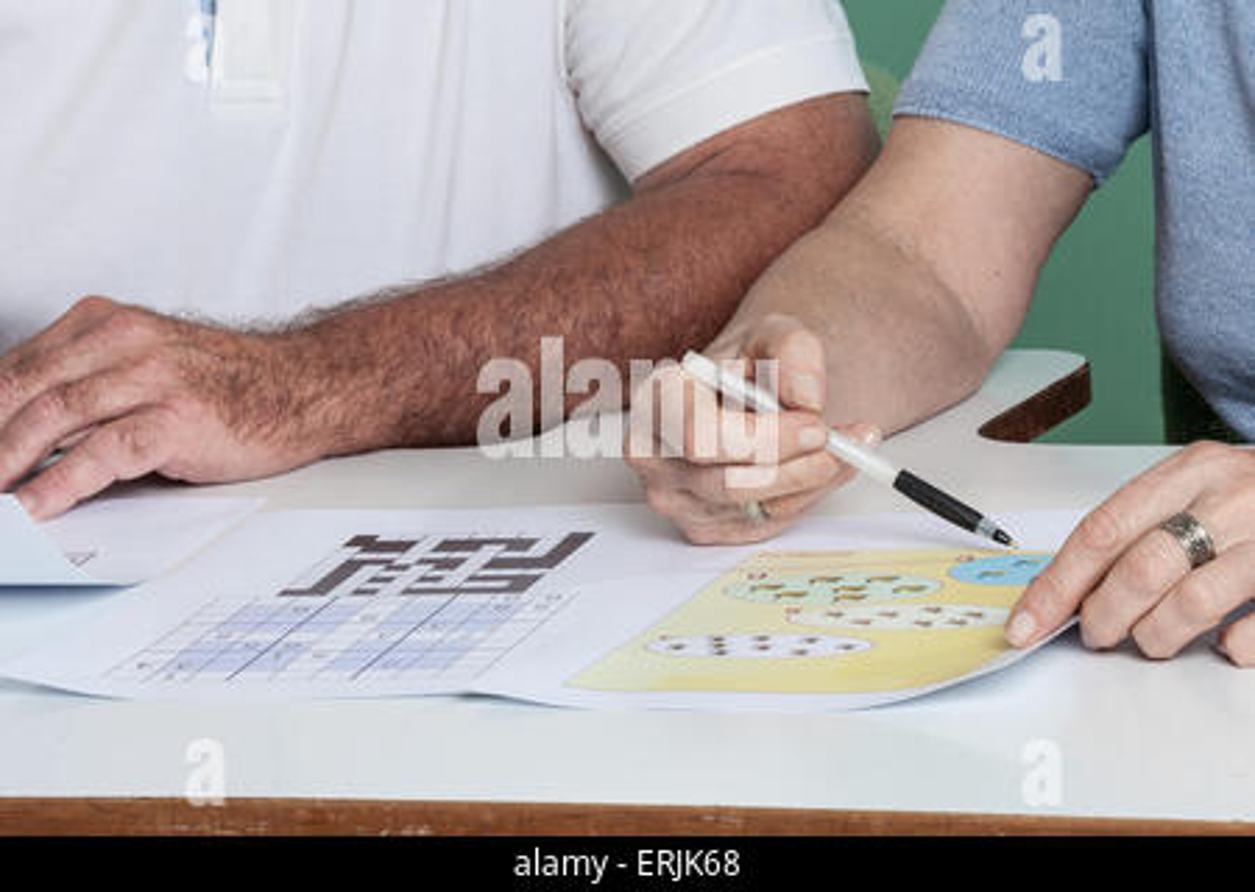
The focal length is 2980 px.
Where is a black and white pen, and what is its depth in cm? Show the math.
Position in the image: (852, 452)
Edges: (684, 358), (1013, 544)
Apparent size = √((1013 - 684)² + (544 - 358)²) = 378 px
True size ≈ 14.3 cm
Depth = focal length × true size / apparent size = 2980 × 14.3 / 378 = 112.7 cm
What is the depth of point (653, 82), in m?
1.556
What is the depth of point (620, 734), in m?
0.937
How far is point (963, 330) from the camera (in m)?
1.342
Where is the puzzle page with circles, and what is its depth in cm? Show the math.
Position in the image: (829, 625)
Edges: (573, 681), (1041, 570)
Apparent size = √((1041 - 573)² + (681 - 570)²) = 481 px
True size ≈ 16.3 cm
Depth = focal length × true size / apparent size = 2980 × 16.3 / 481 = 101.0 cm
